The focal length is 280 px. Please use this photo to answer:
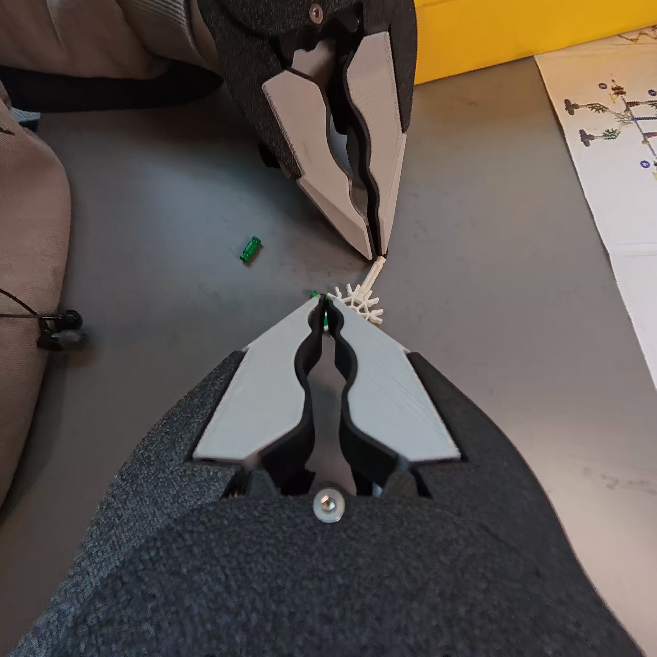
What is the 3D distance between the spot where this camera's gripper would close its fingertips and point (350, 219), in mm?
49

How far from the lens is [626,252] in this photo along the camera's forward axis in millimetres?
183

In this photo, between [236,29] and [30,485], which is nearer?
[236,29]

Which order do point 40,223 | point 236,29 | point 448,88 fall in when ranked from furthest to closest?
point 448,88, point 40,223, point 236,29

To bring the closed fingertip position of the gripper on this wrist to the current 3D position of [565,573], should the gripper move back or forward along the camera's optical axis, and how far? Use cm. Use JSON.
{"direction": "back", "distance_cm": 10.6}

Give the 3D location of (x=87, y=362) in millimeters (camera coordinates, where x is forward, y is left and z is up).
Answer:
(164, 144, -20)

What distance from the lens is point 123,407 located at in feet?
0.517

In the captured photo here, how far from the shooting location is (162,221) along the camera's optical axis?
7.50 inches

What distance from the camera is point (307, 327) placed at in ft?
0.360

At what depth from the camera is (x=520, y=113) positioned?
0.708ft

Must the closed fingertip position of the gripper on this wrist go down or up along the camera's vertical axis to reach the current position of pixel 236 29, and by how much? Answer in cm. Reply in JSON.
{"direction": "up", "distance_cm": 11.1}

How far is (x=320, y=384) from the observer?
161 mm

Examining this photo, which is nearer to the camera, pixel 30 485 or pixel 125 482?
pixel 125 482

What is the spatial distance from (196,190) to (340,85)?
120mm

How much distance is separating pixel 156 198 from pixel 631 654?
266 mm

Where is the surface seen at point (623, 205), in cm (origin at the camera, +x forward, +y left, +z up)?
(19.2, -20.6, 8.6)

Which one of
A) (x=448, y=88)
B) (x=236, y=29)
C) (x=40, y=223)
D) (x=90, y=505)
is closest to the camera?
(x=236, y=29)

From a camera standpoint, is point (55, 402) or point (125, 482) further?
point (55, 402)

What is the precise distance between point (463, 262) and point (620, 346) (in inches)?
4.08

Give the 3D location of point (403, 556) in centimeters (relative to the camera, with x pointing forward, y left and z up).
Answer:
(4.5, -1.2, -3.7)

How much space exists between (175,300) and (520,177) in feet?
0.837

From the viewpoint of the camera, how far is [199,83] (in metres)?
0.215

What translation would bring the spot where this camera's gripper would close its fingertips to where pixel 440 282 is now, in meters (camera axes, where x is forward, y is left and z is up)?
(0.026, -0.073, 0.015)

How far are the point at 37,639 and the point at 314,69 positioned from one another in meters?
0.207

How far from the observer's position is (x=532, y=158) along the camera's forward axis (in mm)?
204

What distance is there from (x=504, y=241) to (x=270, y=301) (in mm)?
161

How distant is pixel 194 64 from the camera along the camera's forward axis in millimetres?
188
